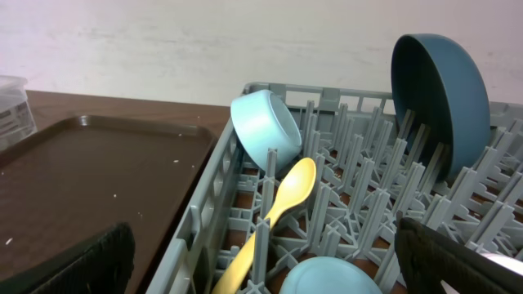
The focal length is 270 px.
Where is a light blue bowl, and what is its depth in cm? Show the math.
Pixel: (265, 127)
Endpoints: (246, 94), (286, 164)
Span in pixels = √((286 − 246)² + (164 − 94)²) = 81 px
Real span ≈ 10.4 cm
Depth = focal length × real span ÷ span in pixels = 270 × 10.4 ÷ 81 = 34.7 cm
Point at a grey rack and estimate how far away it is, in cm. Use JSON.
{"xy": [355, 144], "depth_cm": 33.9}
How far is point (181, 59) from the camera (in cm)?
57.9
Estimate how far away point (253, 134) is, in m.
0.317
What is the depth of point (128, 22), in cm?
55.1
